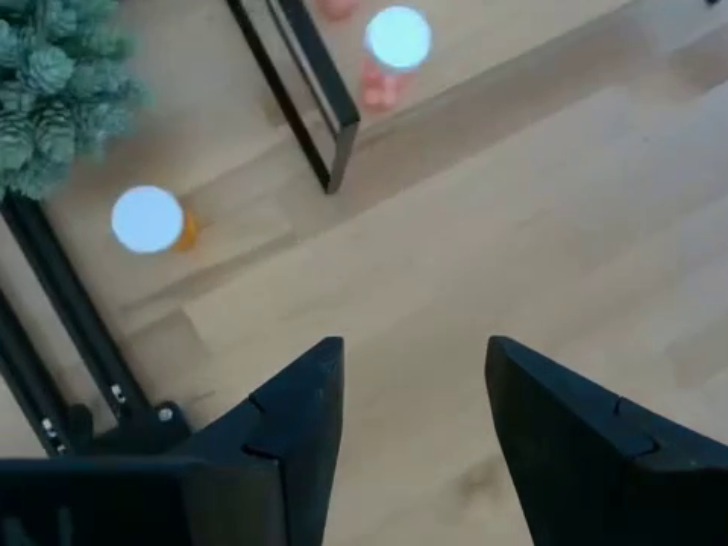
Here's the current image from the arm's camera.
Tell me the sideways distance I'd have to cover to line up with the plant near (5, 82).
It comes to 20.4 cm to the left.
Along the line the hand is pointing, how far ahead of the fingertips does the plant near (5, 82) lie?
Still 18.3 cm.
